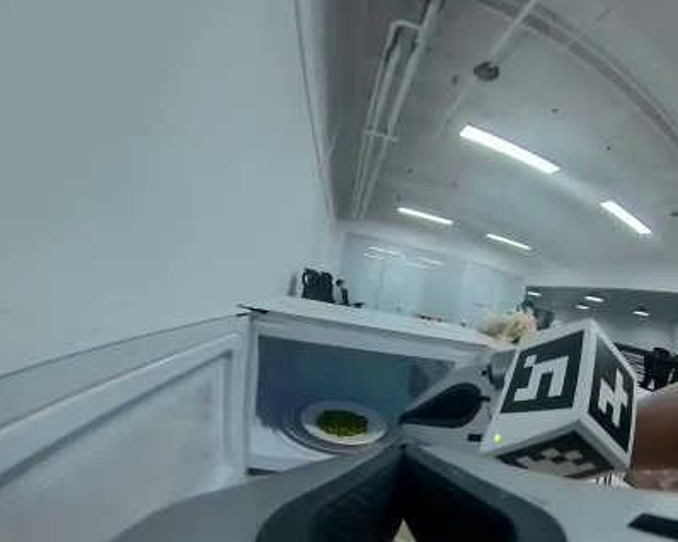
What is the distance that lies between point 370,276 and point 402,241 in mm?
940

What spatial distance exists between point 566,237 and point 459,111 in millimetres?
3792

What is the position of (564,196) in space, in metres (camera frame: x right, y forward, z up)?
(3.787, 3.453, 1.509)

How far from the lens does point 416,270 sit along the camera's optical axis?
4.831m

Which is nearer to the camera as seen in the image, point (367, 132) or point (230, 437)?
point (230, 437)

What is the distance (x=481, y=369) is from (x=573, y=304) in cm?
649.1

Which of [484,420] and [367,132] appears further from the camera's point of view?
[367,132]

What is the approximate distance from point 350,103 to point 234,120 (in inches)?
108.65

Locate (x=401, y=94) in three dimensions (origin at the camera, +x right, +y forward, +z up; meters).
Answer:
(0.457, 2.019, 1.524)

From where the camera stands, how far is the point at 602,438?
6.1 centimetres

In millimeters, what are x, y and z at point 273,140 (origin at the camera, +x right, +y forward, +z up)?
(-324, 1230, 625)

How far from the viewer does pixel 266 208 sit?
1.363 m

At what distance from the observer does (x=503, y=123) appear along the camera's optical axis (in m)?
2.786

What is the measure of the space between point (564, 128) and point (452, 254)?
2.946m

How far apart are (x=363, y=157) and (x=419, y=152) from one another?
150.3 cm

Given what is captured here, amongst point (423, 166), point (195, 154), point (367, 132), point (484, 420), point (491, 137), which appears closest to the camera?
point (484, 420)

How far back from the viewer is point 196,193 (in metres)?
0.733

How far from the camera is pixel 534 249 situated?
482.2cm

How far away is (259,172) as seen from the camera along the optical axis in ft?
3.846

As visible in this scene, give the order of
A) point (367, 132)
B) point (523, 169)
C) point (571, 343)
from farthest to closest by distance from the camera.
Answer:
1. point (523, 169)
2. point (367, 132)
3. point (571, 343)

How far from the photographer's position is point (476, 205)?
192.76 inches

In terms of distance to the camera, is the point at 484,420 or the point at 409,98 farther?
the point at 409,98

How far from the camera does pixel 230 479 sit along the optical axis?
0.832 ft
